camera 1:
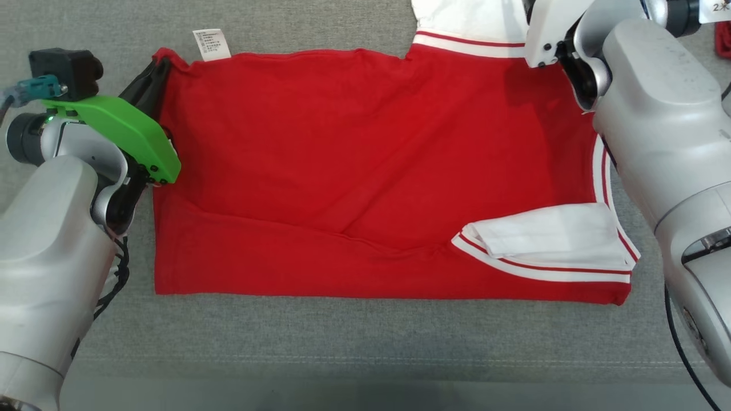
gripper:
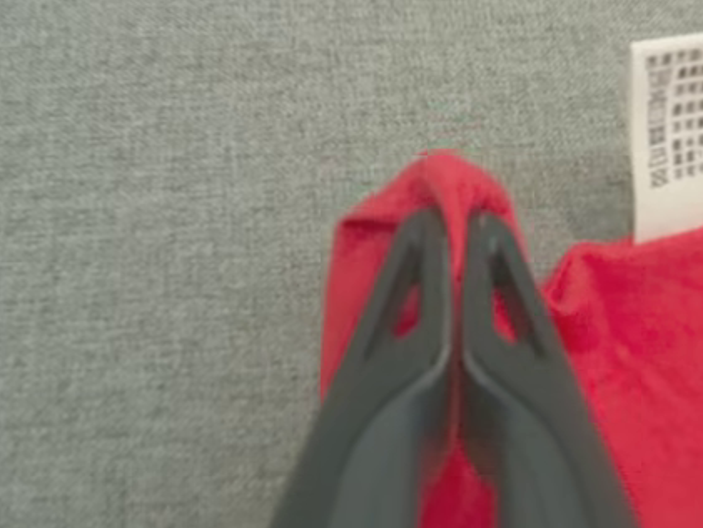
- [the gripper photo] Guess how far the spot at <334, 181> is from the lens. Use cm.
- That's 14.4 cm.
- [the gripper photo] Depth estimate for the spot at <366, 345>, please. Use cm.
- Its depth is about 8.3 cm.
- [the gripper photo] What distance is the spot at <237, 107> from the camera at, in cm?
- That's 15.1 cm.
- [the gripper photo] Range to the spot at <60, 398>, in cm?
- Looks like 12.9 cm.
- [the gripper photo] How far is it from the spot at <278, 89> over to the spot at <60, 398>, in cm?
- About 6.5 cm, straight-line.
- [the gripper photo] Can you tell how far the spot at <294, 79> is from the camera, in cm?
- 15.4 cm.
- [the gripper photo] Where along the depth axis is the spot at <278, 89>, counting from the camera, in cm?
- Approximately 15.3 cm.
